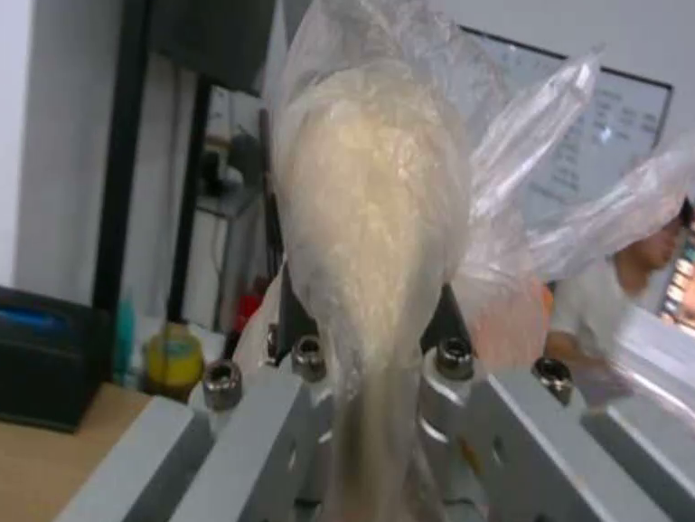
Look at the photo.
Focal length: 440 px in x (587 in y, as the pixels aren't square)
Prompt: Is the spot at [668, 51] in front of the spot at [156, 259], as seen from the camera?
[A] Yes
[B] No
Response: B

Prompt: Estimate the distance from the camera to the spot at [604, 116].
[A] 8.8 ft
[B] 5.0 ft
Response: A

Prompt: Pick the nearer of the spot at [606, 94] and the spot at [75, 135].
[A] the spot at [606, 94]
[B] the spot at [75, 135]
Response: B

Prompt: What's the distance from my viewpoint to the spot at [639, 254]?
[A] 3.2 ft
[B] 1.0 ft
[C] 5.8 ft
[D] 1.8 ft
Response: C

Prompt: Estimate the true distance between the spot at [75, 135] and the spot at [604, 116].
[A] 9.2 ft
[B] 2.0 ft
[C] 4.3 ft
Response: A

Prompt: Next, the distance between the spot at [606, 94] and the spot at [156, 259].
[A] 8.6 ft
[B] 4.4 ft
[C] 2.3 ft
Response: A

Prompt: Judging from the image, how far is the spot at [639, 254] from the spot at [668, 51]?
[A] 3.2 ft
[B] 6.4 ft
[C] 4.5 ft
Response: C

